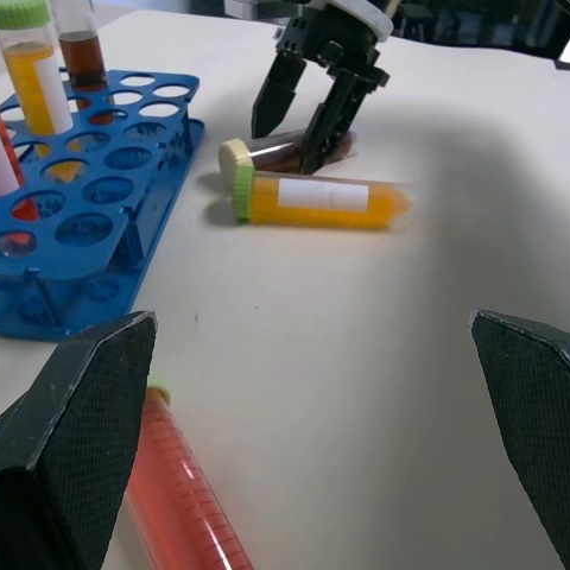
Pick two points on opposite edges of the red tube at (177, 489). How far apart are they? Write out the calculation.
True span ≈ 2.8 cm
Opposite edges: (132, 512), (205, 476)
Apparent span = √((205 − 132)² + (512 − 476)²) = 81 px
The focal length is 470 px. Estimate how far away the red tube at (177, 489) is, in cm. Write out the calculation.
Distance = focal length × true span ÷ apparent span = 470 × 2.8 ÷ 81 = 16.2 cm
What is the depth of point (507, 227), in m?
0.309
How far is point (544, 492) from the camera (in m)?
0.075
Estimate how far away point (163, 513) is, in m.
0.158
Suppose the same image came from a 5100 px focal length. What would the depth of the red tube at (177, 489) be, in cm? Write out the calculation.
Distance = focal length × true span ÷ apparent span = 5100 × 2.8 ÷ 81 = 176.3 cm
